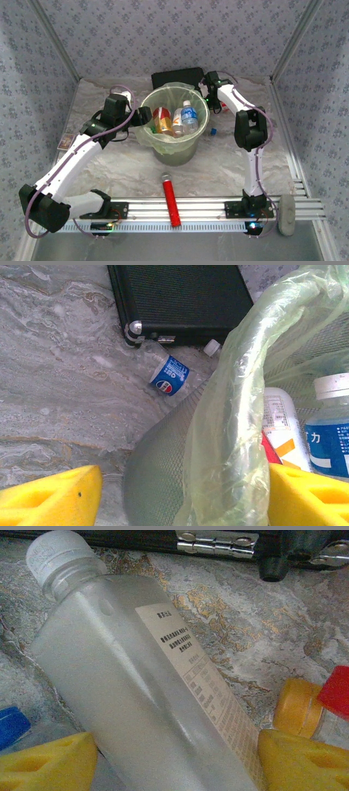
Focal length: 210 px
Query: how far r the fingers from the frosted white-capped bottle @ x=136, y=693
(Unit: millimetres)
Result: 36
